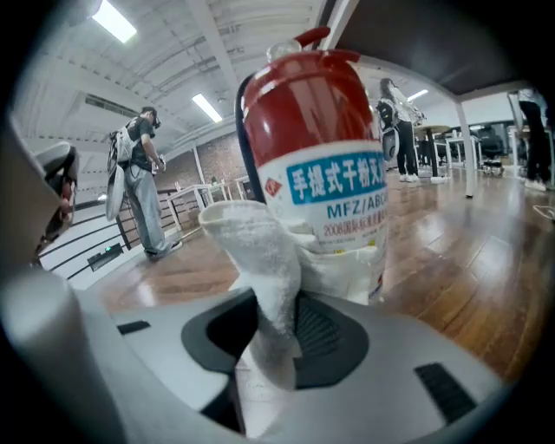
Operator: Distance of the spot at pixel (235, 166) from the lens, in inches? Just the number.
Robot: 158.0
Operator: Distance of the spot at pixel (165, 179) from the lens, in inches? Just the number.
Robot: 156.4
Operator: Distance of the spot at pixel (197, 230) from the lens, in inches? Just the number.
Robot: 74.4
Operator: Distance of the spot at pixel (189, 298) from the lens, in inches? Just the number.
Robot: 16.5
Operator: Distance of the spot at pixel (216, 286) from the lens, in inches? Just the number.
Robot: 18.6
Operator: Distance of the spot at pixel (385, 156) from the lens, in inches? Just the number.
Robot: 55.0
